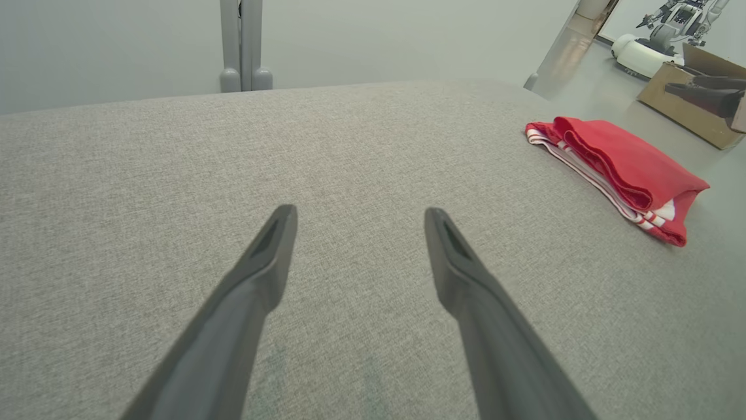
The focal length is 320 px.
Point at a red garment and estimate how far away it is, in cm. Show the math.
Location: (654, 186)
Edge pixels: (554, 123), (686, 213)
Apparent size = √((686 - 554)² + (213 - 123)²) = 160 px
True size ≈ 17.2 cm
Distance from the camera = focal length × true size / apparent size = 320 × 17.2 / 160 = 34.4 cm
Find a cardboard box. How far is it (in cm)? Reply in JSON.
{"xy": [686, 114], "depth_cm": 178.9}
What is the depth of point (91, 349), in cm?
13.7
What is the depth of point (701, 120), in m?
1.723
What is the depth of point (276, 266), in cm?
8.2
